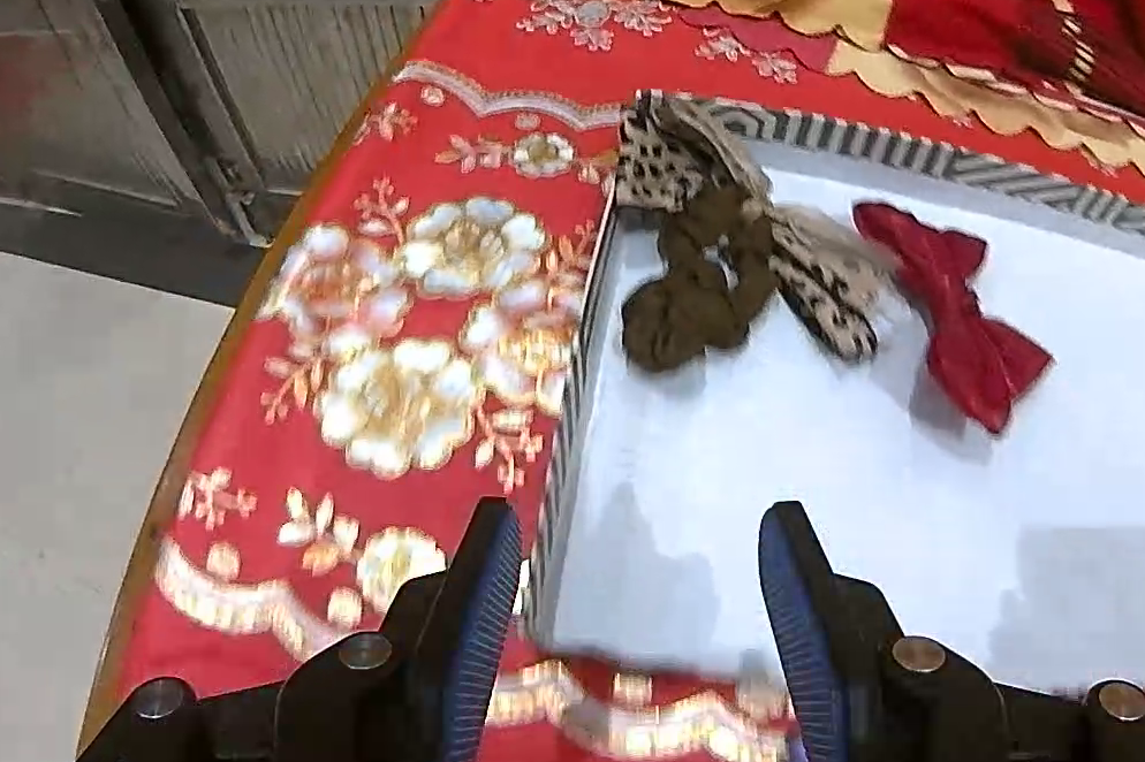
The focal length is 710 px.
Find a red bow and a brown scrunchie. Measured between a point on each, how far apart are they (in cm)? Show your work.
Red bow: at (980, 362), depth ≈ 24.7 cm
Brown scrunchie: at (687, 314), depth ≈ 25.3 cm
Difference in the image plane ≈ 11.4 cm
Depth difference = 25.3 - 24.7 = 0.6 cm
Total distance = √(difference in the image plane² + depth difference²) = √(11.4² + 0.6²) = 11.4 cm
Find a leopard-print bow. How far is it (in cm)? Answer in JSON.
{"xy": [674, 149], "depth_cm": 29.0}
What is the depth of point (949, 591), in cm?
23.2
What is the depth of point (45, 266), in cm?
127.7
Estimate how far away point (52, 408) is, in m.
1.124
